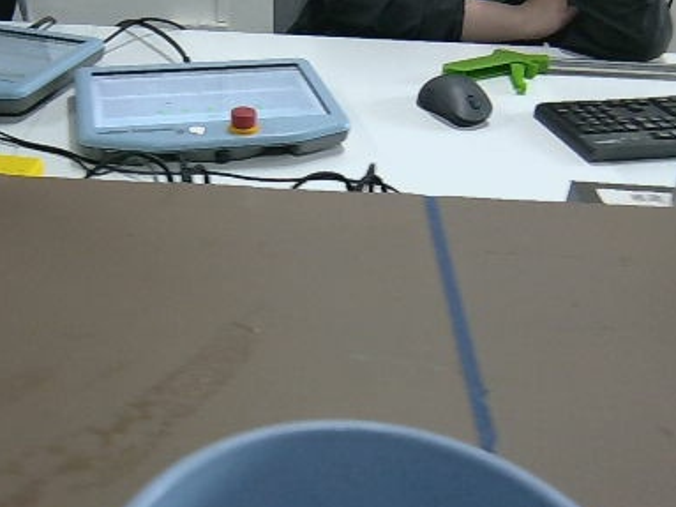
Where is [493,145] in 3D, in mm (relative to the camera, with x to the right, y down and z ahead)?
(177, -123, 962)

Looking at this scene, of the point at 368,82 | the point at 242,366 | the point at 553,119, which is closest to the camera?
the point at 242,366

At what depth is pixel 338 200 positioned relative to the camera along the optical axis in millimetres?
612

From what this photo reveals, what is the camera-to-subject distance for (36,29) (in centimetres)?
108.5

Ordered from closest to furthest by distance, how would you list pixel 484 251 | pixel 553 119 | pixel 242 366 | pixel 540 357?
pixel 242 366 < pixel 540 357 < pixel 484 251 < pixel 553 119

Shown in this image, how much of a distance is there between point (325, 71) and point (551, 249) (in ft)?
2.028

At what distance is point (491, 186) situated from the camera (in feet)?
2.874

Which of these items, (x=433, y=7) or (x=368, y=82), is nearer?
(x=368, y=82)

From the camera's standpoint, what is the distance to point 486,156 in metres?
0.938

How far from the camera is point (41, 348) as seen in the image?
0.439 m

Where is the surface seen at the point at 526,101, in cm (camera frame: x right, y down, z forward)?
(24.2, -19.5, 108.5)

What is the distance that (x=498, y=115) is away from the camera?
1.038 meters

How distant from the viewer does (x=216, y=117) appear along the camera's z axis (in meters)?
0.896

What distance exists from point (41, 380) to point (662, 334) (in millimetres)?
361

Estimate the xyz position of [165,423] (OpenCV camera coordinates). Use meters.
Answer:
(-0.086, 0.085, 0.401)

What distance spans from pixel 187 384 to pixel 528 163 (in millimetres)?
603

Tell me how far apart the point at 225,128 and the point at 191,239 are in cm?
34.8

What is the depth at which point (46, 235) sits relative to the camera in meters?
0.536

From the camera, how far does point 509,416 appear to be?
432 millimetres

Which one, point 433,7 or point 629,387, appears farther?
point 433,7

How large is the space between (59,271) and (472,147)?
1.878 ft

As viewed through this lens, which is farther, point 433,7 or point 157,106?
point 433,7

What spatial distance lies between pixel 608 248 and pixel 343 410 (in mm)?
260
